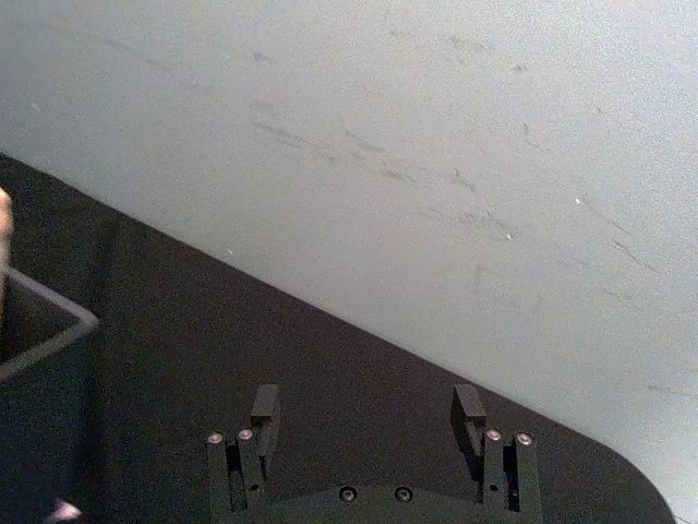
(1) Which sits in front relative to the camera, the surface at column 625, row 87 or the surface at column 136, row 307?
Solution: the surface at column 625, row 87
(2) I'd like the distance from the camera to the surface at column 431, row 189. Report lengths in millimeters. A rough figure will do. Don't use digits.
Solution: three hundred ninety-seven millimetres
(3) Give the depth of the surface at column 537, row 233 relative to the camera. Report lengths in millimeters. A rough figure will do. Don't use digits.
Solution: three hundred eighty-two millimetres
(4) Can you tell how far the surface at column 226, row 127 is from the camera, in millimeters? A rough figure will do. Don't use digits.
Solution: four hundred thirty-nine millimetres
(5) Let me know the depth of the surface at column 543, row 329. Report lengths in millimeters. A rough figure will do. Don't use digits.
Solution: four hundred ten millimetres
